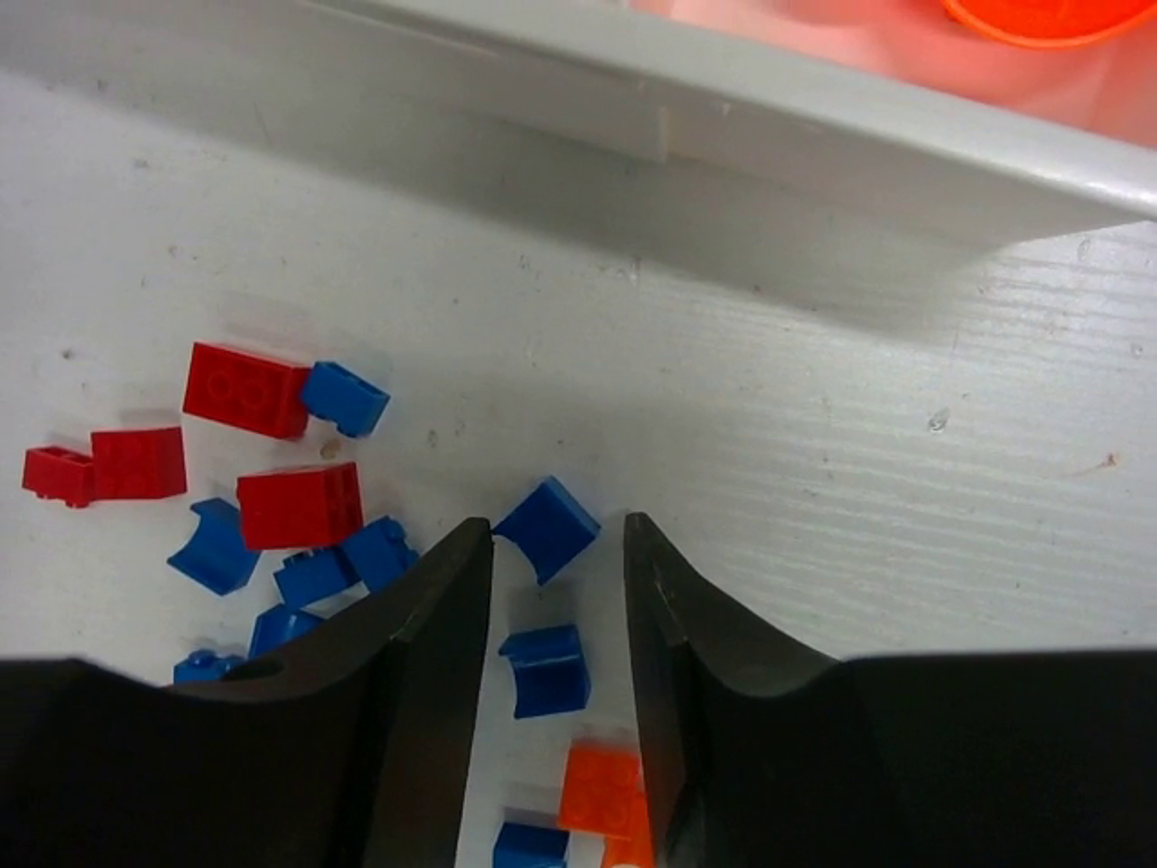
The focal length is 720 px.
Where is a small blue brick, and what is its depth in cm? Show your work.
Position in the image: (335, 396)
Endpoints: (308, 379), (377, 421)
Size in the image = √((377 − 308)² + (421 − 379)²) = 81 px
Actual size ≈ 1.7 cm
Depth = focal length × actual size / size in the image = 720 × 1.7 / 81 = 15.1 cm
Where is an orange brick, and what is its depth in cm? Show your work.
Position in the image: (601, 785)
Endpoints: (593, 832), (607, 747)
Size in the image = √((607 − 593)² + (832 − 747)²) = 86 px
Actual size ≈ 1.7 cm
Depth = focal length × actual size / size in the image = 720 × 1.7 / 86 = 14.2 cm
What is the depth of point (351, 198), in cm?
15.4
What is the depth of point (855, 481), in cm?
14.5
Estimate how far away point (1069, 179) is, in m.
0.077
